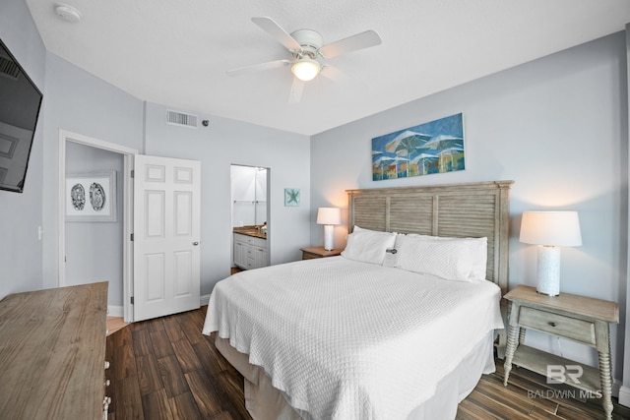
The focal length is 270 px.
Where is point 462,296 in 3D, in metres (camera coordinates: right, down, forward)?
(1.11, 0.65, 2.00)

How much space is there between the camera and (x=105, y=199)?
3.40m

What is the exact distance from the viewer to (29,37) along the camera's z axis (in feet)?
5.85

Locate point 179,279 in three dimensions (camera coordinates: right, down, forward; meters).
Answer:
(-1.78, 0.92, 3.48)

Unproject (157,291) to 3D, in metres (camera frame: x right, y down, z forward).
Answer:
(-1.97, 1.03, 3.34)

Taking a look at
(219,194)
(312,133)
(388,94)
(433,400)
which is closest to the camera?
(433,400)

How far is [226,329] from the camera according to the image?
2.11 meters

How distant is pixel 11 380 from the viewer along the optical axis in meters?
0.84

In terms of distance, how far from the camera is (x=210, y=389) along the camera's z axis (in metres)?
2.07

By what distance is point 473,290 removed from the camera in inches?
84.0

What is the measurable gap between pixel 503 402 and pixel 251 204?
5.64m

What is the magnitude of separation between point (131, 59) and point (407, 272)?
3.22 meters

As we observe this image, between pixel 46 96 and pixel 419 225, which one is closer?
pixel 46 96

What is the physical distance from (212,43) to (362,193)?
2560 millimetres

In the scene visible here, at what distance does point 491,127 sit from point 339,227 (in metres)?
2.46

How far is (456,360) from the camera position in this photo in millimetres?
1727

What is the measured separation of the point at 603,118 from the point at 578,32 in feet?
2.25

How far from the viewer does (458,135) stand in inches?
115

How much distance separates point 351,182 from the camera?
163 inches

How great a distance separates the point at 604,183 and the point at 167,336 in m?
4.24

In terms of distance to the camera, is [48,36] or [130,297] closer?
[48,36]

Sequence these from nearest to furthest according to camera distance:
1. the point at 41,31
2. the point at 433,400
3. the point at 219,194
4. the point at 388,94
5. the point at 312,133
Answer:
the point at 433,400, the point at 41,31, the point at 388,94, the point at 219,194, the point at 312,133

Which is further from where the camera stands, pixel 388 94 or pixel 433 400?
pixel 388 94
